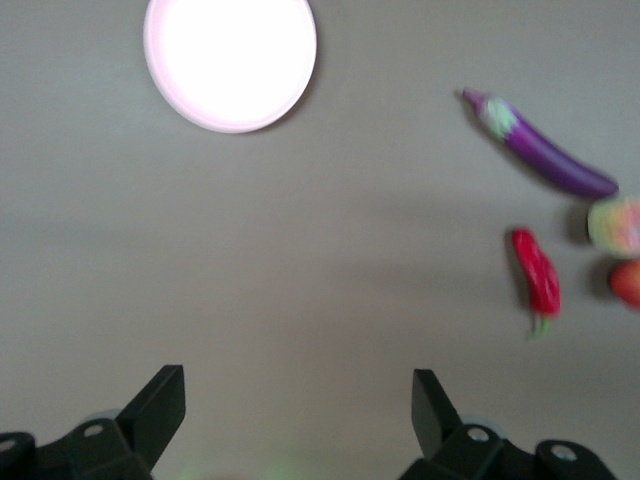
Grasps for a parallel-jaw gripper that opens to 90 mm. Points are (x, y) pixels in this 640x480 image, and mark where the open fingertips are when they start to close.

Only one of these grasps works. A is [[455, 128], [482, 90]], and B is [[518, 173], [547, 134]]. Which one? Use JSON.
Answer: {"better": "B", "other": "slips"}

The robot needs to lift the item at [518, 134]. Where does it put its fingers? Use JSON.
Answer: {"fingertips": [[517, 171], [543, 133]]}

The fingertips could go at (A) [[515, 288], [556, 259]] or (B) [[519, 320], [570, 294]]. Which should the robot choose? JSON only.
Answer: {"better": "A", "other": "off_balance"}

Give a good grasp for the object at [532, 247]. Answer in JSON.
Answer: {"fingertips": [[515, 278], [554, 262]]}

